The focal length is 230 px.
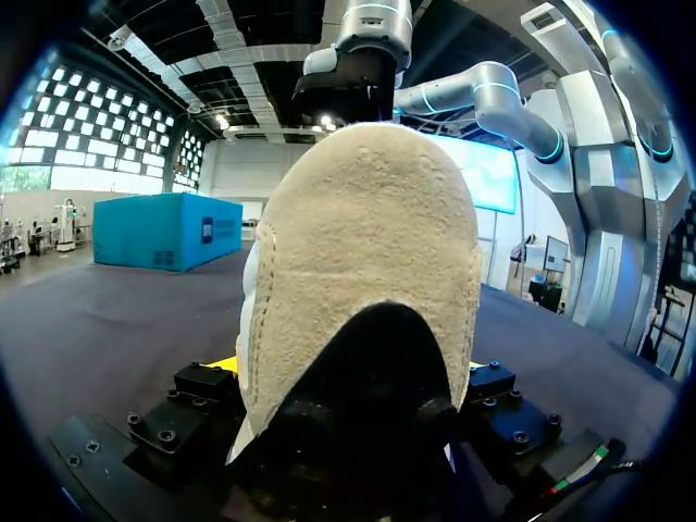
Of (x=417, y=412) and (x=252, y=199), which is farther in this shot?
(x=252, y=199)

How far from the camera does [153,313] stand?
17.0 cm

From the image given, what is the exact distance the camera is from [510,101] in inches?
12.00

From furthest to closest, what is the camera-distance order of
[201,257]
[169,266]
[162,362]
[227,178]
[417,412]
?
1. [227,178]
2. [201,257]
3. [169,266]
4. [162,362]
5. [417,412]

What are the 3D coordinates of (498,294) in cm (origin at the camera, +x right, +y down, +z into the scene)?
(31.2, 5.7, 39.4)

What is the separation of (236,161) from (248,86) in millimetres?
2547

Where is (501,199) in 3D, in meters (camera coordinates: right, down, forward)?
(1.399, -0.601, 1.660)

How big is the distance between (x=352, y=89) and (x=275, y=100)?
607.0 centimetres

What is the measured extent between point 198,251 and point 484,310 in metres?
0.510

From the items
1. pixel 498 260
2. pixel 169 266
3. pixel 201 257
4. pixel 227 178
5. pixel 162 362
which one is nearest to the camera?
pixel 162 362

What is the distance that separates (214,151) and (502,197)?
7.077 metres

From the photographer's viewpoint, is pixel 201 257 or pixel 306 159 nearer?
pixel 306 159

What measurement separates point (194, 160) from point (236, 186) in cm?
169.3

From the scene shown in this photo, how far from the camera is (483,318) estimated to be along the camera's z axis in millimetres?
261

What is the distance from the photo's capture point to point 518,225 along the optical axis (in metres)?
2.502

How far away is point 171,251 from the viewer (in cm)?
31.3

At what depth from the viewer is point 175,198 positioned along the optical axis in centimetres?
29.7

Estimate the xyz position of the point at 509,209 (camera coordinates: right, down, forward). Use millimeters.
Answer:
(1481, -518, 1657)

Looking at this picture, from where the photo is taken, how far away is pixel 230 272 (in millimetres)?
373

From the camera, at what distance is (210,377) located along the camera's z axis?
60 mm

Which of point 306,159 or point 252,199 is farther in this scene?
point 252,199

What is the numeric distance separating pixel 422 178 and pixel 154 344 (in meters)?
0.201

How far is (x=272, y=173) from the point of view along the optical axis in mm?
5952
